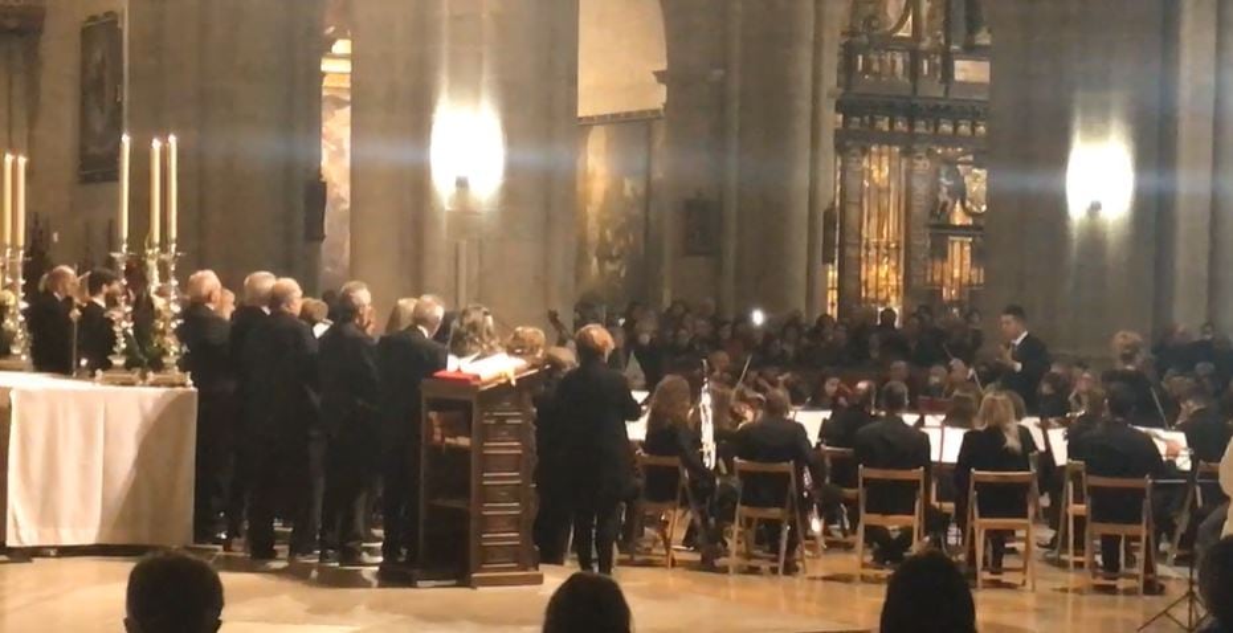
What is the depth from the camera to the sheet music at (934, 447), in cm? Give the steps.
Opposite edges: (932, 426), (935, 463)
Actual size across the line of sight: about 26.5 cm
Size in pixels = sqrt((935 - 932)^2 + (463 - 426)^2) = 37 px
Focal length: about 2160 px
Distance = focal length * actual size / size in pixels = 2160 * 26.5 / 37 = 1547.0 cm
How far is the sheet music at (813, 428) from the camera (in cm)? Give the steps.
Opposite edges: (790, 414), (830, 414)
Actual size across the line of sight: about 31.9 cm
Size in pixels = 830 - 790 = 40 px
Distance = focal length * actual size / size in pixels = 2160 * 31.9 / 40 = 1722.6 cm
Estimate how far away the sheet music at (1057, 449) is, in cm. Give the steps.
Opposite edges: (1054, 428), (1061, 466)
Actual size across the line of sight: about 28.5 cm
Size in pixels = sqrt((1061 - 1054)^2 + (466 - 428)^2) = 39 px
Distance = focal length * actual size / size in pixels = 2160 * 28.5 / 39 = 1578.5 cm
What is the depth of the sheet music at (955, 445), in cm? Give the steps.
Opposite edges: (955, 427), (950, 463)
Actual size across the line of sight: about 25.9 cm
Size in pixels = sqrt((955 - 950)^2 + (463 - 427)^2) = 36 px
Distance = focal length * actual size / size in pixels = 2160 * 25.9 / 36 = 1554.0 cm
